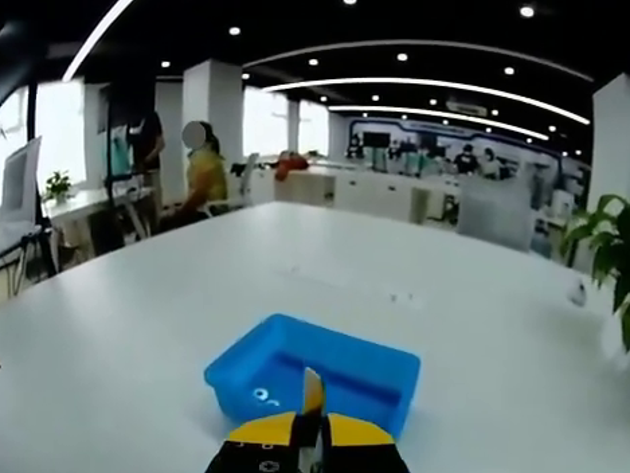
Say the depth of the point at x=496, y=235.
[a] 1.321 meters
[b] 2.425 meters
a
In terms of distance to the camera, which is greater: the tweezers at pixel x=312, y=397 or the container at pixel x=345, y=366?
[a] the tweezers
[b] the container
b
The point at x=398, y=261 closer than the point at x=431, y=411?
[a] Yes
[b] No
b
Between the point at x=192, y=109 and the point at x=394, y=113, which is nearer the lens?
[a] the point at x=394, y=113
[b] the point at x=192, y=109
b
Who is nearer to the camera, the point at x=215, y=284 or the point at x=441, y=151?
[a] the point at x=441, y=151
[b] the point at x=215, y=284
b
